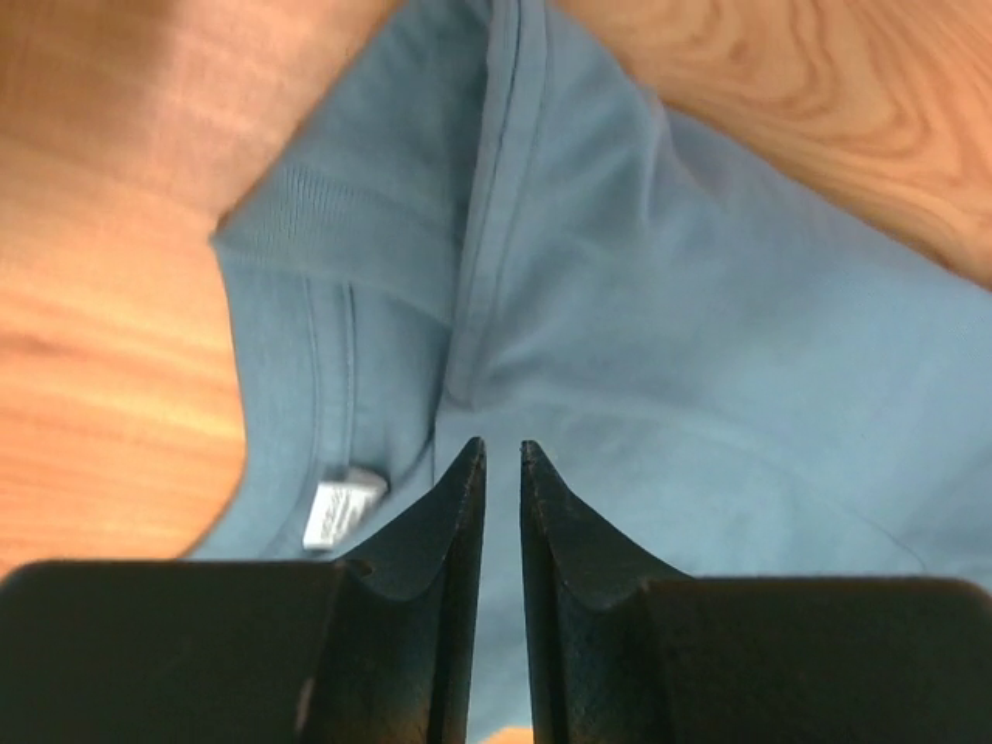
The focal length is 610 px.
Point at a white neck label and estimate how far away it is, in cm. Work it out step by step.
Pixel: (341, 509)
Edge pixels: (317, 488), (358, 526)
Span in the image = sqrt((358 - 317)**2 + (526 - 488)**2) = 56 px
True span ~ 1.7 cm
Distance = focal length * true span / span in the image = 610 * 1.7 / 56 = 18.5 cm
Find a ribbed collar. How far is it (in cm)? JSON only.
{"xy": [310, 217], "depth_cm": 13.1}
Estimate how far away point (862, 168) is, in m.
0.15
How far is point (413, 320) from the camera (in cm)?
15.4
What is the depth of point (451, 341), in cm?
15.4
